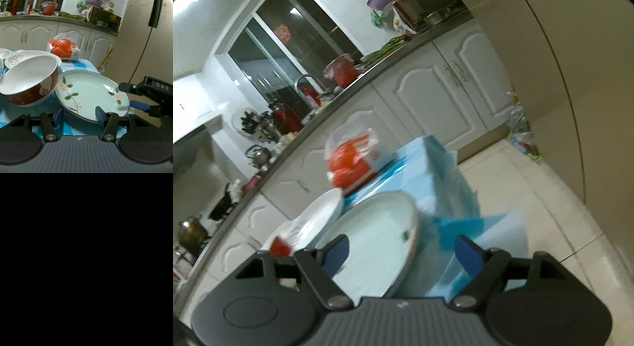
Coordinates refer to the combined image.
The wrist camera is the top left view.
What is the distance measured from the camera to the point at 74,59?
0.34 metres

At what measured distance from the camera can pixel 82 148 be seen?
0.05 meters

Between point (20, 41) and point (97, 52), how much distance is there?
93.6cm

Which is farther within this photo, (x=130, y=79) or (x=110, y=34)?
(x=110, y=34)

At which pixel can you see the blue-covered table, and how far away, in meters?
(80, 64), 0.334 meters

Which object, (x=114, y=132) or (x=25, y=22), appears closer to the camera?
(x=114, y=132)

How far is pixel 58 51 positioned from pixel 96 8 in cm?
106.5

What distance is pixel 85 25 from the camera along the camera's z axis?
0.95 m

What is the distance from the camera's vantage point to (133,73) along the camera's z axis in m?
0.57

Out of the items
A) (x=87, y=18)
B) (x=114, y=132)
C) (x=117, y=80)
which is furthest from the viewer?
(x=87, y=18)

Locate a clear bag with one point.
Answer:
(63, 49)

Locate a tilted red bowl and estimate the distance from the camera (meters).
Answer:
(30, 75), 0.172 meters

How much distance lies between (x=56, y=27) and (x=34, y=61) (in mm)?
941

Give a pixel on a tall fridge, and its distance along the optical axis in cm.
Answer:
(152, 53), 42.2 cm

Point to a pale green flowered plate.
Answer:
(90,90)

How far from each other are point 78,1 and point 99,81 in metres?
1.58

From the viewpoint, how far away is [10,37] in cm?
77.0

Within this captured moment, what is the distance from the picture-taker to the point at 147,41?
452mm

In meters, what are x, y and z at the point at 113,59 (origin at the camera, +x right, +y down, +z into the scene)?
(0.226, -0.226, 0.795)

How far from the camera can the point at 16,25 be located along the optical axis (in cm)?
72.5

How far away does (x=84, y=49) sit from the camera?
112.5 cm

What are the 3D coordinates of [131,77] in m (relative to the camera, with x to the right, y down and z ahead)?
(0.291, -0.058, 0.589)
